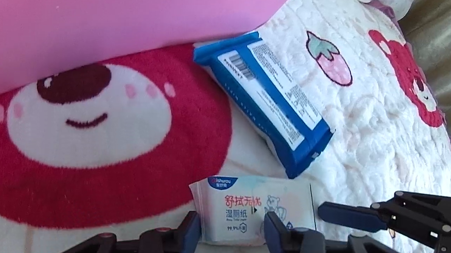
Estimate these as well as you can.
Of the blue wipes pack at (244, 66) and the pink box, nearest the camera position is the pink box.
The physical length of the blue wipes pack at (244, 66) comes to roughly 0.121 m.
